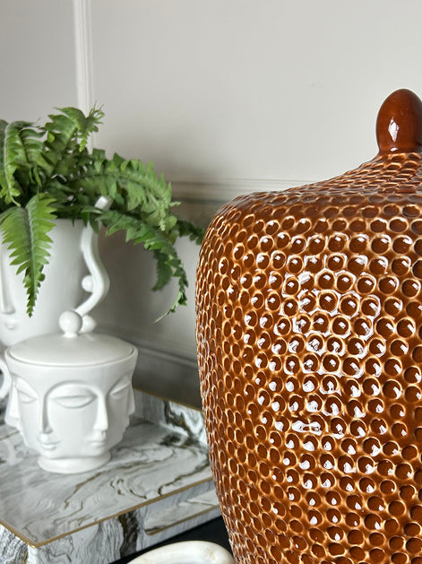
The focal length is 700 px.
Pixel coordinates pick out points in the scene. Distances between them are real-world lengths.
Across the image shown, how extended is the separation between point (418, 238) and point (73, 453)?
567mm

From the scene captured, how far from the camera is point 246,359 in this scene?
43cm

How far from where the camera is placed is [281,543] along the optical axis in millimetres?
443

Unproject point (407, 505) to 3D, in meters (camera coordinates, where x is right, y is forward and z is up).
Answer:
(0.11, 0.39, -0.13)

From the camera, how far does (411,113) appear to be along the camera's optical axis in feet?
1.65

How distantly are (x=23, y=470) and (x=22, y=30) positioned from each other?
3.18 feet

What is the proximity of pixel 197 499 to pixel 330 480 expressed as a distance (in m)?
0.40

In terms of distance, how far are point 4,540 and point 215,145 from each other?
2.02ft

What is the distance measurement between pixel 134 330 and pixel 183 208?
0.82 ft

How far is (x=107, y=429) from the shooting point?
82 cm

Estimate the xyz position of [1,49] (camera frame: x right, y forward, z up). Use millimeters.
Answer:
(-442, 1568, 487)

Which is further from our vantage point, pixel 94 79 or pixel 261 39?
pixel 94 79

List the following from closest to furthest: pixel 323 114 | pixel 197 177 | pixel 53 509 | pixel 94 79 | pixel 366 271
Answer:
pixel 366 271, pixel 53 509, pixel 323 114, pixel 197 177, pixel 94 79

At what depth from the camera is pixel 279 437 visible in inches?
16.4

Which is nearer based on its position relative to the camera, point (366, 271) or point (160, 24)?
point (366, 271)

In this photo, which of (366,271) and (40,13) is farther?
(40,13)

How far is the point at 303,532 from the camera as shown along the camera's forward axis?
0.42m

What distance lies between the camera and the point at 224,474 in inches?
19.1

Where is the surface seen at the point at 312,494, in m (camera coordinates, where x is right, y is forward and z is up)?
(0.06, 0.41, -0.13)

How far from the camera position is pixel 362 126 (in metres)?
0.84

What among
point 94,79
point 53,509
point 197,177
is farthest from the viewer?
point 94,79

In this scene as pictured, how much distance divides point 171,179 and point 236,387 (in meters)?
0.72

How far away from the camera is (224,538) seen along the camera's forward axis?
2.35ft
